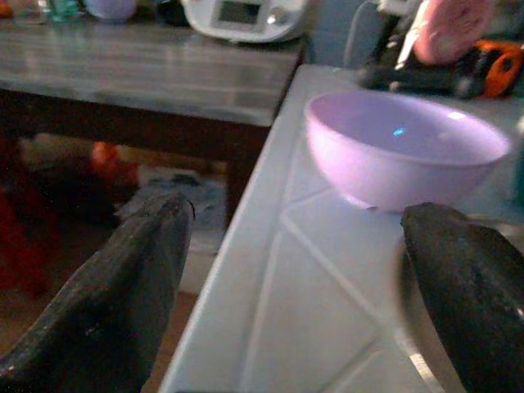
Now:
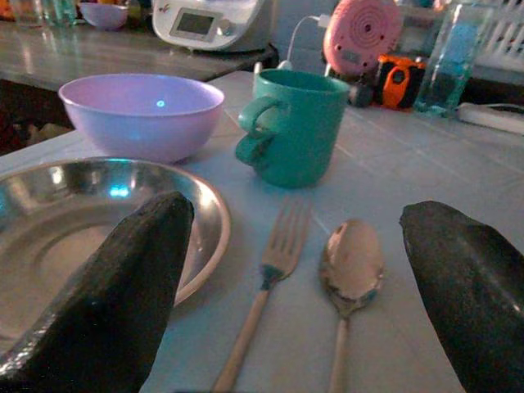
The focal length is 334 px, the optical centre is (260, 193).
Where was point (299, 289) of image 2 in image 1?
out of view
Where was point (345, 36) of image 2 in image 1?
[442, 23]
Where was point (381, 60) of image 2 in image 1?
[484, 48]
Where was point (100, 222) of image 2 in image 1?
hidden
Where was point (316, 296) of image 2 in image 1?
out of view
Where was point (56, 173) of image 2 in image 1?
hidden
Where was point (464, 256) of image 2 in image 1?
on the gripper
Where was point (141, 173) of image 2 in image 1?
hidden
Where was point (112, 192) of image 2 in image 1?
hidden
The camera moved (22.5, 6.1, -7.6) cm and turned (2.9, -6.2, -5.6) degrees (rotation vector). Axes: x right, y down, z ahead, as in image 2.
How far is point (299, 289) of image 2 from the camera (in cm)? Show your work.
Match in image 1: out of view, so can't triangulate
Estimated depth ≈ 19.4 cm
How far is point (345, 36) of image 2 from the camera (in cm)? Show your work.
Match in image 1: (442, 23)
Lens distortion: small
Corrected for the turn = (442, 23) rotated by (-2.9, 6.2, 5.6) degrees = (503, 54)
Disparity in x = 503 - 345 = 158 px
Pixels from centre = 503 - 260 = 243 px
Depth = (focal length × move right - pixels from centre × move ahead) / disparity = (334 × 22.5 - 243 × (-7.6)) / 158 = (7515 - (-1846.8)) / 158 = 9361.8 / 158 = 59.3 cm
